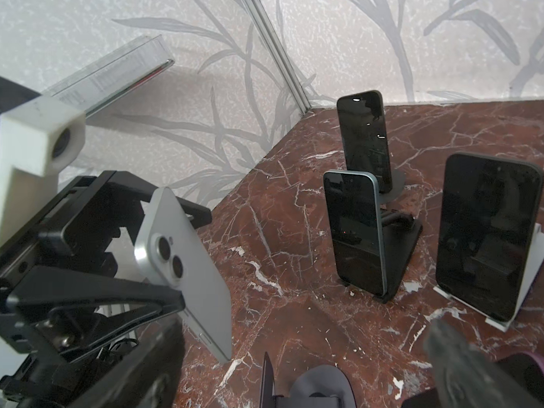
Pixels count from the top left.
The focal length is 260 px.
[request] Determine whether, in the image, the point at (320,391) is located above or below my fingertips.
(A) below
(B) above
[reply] (A)
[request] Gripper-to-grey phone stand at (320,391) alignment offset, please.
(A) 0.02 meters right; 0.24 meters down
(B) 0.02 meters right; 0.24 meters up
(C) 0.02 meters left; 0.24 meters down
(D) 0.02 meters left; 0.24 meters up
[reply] (A)
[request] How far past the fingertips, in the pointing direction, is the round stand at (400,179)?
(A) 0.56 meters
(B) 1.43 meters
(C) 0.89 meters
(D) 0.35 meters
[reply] (D)
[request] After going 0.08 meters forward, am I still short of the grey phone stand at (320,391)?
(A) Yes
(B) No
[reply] (A)
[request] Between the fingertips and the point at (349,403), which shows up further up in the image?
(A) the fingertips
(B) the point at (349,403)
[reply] (A)
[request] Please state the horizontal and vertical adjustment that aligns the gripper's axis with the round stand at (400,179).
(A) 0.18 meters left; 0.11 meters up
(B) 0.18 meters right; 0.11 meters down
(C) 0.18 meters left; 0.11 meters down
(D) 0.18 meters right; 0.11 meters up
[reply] (B)
